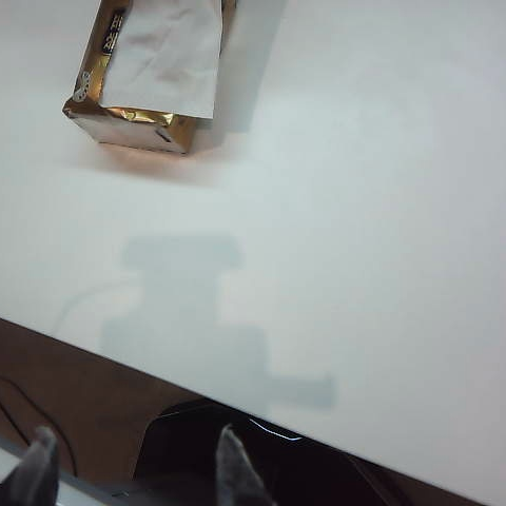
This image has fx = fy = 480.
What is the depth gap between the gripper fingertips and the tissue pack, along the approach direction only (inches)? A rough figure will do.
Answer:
11 in.
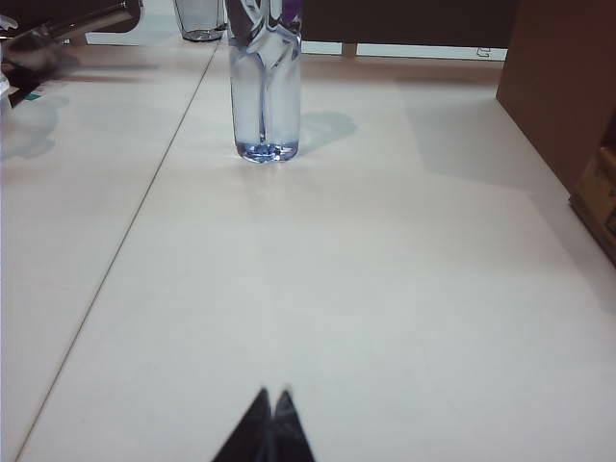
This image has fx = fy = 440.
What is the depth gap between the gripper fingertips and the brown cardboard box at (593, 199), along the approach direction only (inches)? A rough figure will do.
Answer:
10 in.
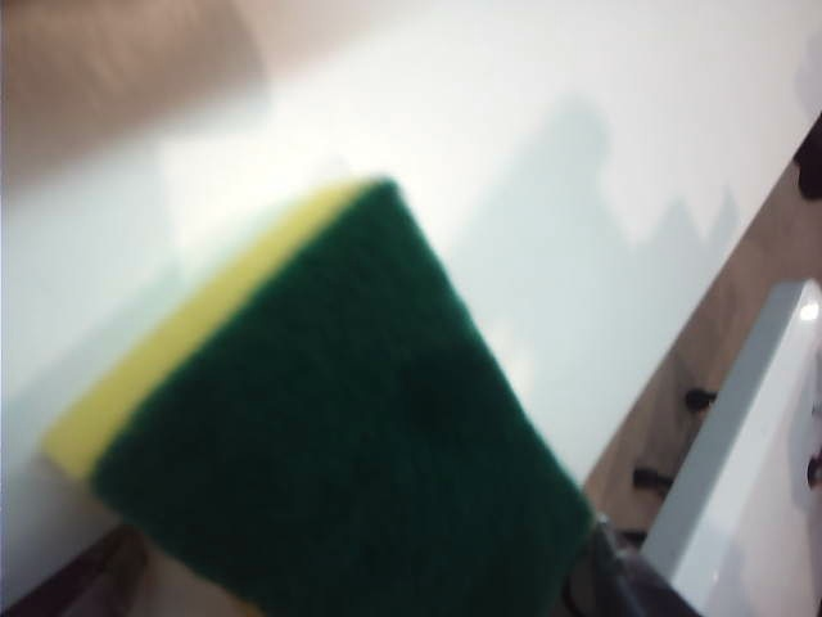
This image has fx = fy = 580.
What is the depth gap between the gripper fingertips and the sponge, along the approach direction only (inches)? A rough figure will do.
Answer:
1 in.
